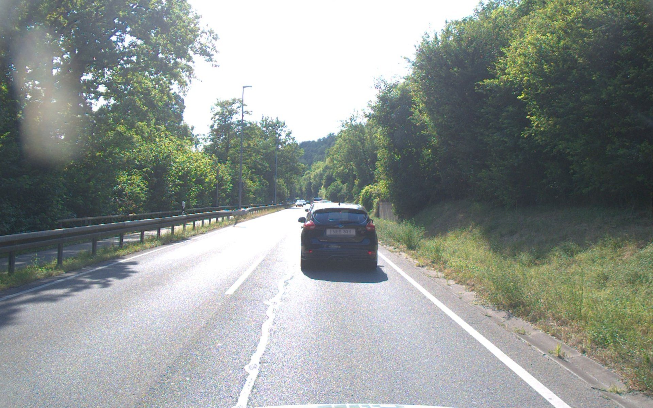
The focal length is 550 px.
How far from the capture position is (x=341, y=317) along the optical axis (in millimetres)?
7385

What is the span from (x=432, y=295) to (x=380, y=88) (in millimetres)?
23691

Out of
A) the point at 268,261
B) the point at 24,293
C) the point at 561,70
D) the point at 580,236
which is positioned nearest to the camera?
the point at 24,293

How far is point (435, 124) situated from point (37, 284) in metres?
16.5

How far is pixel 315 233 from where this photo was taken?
39.3 ft

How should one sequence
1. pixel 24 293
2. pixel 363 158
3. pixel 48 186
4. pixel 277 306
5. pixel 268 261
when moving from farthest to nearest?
1. pixel 363 158
2. pixel 48 186
3. pixel 268 261
4. pixel 24 293
5. pixel 277 306

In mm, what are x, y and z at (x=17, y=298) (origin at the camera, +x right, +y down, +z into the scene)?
(-4820, 1421, 8417)

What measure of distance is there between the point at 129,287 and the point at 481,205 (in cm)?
1464

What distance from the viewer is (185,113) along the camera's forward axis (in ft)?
180

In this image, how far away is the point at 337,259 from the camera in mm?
12111

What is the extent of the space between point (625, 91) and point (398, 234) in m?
10.2

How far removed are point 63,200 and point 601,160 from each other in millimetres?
16729

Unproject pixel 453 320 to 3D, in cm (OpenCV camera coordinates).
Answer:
(160, 150, 719)

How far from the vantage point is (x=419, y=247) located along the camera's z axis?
17.5m

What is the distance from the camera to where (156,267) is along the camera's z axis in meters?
12.4

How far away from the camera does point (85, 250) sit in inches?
660

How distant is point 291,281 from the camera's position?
10.5 metres

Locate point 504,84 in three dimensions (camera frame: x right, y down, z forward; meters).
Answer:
(4.98, -3.20, 15.86)

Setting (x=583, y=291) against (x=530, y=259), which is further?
(x=530, y=259)

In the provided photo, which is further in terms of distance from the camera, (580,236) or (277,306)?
(580,236)

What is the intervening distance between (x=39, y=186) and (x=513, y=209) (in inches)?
601

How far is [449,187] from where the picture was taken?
94.6 feet

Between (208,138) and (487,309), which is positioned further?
(208,138)
